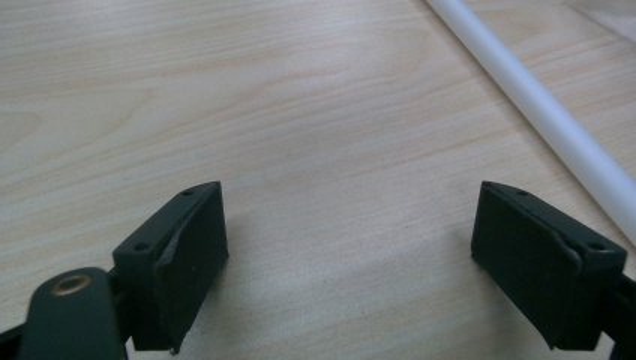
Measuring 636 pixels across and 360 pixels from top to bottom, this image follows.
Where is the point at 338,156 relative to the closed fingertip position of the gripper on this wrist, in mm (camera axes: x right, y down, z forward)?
(-2, -16, 9)

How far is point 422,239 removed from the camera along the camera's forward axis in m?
0.107

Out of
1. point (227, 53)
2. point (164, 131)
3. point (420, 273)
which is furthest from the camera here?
point (227, 53)

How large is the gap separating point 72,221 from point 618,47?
0.801ft

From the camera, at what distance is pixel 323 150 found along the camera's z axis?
12.4 cm

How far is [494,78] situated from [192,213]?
13.8 centimetres

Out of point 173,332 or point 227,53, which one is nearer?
point 173,332

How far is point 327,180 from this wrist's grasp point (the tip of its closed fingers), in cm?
1.0

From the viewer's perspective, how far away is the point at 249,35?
0.511 ft

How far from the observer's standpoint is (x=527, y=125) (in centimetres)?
13.1

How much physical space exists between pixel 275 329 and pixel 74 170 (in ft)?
0.308

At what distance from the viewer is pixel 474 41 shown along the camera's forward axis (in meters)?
0.150

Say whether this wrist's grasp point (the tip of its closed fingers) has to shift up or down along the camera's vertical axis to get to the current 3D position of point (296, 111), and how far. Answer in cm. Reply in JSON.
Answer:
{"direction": "up", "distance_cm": 3.5}

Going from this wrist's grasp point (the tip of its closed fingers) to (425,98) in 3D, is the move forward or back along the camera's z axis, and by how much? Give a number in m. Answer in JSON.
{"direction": "forward", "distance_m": 0.024}

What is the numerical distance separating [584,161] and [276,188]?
11.5 centimetres

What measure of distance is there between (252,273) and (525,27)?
0.173m

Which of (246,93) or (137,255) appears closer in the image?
(137,255)

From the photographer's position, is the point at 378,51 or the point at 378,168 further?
the point at 378,51

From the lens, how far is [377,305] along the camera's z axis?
97 millimetres

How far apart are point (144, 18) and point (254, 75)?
2.77 inches

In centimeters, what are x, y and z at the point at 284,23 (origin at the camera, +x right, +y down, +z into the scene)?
(-1.7, -7.8, 16.1)

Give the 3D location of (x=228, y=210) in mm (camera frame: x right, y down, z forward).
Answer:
(-31, 10, 112)

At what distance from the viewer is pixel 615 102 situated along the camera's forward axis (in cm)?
13.8

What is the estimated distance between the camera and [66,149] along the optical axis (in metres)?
0.123

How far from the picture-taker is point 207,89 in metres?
0.139

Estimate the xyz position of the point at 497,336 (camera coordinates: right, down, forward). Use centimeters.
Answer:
(5.2, 4.5, 9.3)

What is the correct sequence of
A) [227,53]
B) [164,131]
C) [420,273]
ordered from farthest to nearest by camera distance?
[227,53], [164,131], [420,273]
